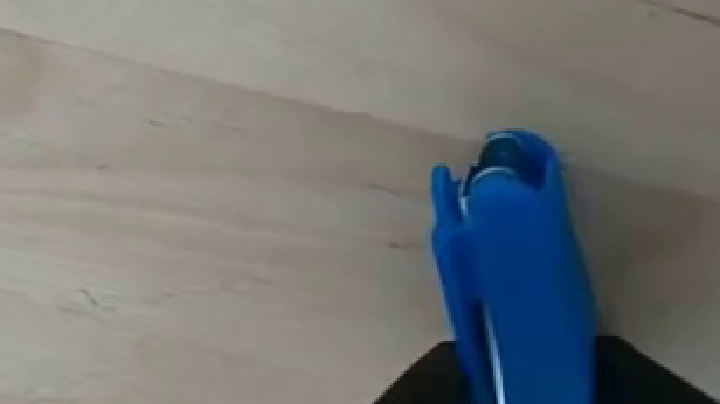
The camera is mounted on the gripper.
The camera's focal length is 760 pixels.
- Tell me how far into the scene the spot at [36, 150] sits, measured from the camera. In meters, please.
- 0.12m
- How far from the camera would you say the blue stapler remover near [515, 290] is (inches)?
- 3in
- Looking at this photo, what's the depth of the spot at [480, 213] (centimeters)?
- 8cm
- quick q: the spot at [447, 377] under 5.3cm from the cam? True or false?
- false
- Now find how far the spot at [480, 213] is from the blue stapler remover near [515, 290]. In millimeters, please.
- 9mm
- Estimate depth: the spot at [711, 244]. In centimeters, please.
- 9cm
